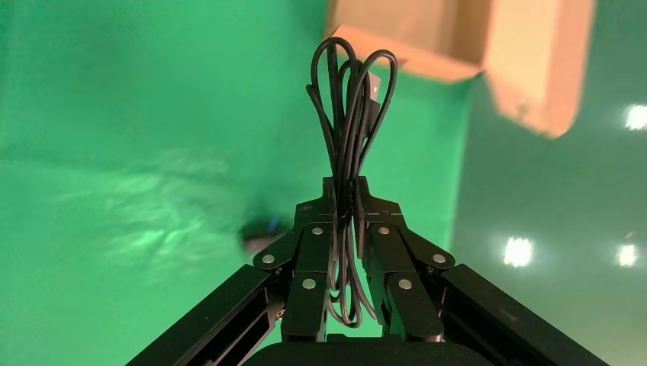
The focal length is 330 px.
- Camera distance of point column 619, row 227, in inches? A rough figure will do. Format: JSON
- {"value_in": 20}
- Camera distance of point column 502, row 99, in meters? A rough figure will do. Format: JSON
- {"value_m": 0.44}
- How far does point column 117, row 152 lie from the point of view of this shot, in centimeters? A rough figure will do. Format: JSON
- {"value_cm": 32}
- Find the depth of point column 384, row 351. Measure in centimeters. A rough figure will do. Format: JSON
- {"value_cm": 7}
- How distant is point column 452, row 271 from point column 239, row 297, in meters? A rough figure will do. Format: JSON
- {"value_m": 0.06}
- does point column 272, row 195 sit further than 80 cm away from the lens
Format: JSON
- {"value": false}
